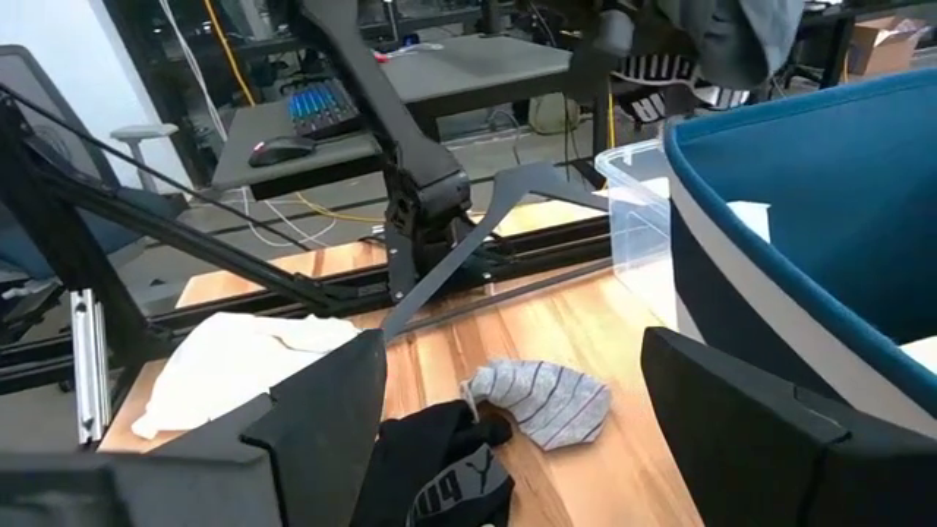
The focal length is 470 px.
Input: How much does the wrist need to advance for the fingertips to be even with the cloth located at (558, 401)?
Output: about 238 mm
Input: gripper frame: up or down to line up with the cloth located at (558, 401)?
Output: down
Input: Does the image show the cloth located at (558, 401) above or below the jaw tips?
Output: below
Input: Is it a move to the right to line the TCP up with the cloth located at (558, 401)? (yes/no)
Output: yes
